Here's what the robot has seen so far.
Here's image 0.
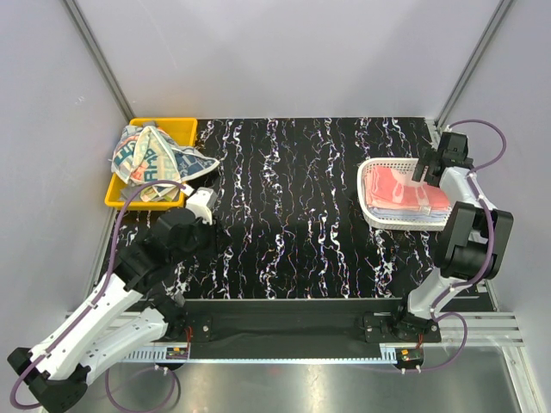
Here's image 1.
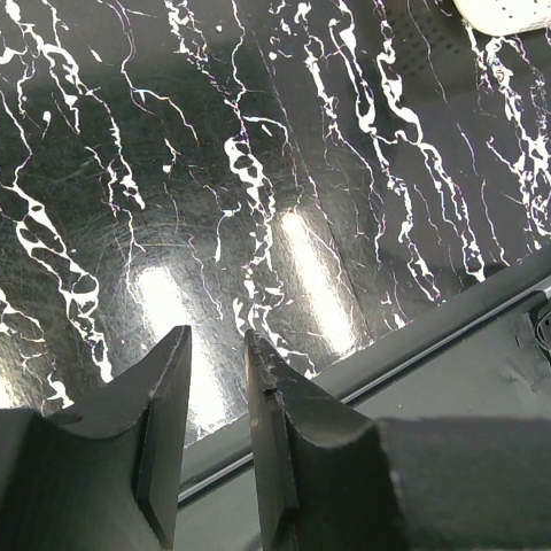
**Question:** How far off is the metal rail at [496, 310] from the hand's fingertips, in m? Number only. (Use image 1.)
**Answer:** 0.39

